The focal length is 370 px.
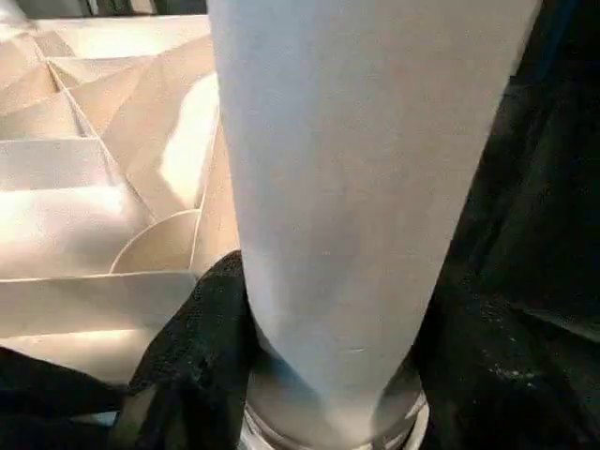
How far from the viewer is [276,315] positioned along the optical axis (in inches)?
2.75

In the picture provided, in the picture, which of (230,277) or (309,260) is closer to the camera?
(309,260)

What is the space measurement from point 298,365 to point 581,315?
240 mm

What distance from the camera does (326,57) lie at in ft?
0.133

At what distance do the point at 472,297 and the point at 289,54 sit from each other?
0.059 meters

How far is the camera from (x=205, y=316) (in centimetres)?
7.1

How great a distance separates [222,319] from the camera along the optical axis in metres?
0.070

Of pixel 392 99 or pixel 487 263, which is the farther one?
pixel 487 263

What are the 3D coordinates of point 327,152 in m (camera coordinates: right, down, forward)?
(0.004, -0.010, 0.047)

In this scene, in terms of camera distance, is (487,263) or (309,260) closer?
(309,260)

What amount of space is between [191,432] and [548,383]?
57 millimetres

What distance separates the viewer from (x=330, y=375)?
0.076 m

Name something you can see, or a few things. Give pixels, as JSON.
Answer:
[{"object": "cross-ribbed underside", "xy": [85, 158]}]

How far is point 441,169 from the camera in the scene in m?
0.050

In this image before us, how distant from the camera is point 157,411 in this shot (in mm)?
53

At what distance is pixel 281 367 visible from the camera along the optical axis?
0.079 m

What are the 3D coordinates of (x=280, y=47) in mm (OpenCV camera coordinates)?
(-2, -21, 42)

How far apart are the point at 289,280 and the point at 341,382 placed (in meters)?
0.030
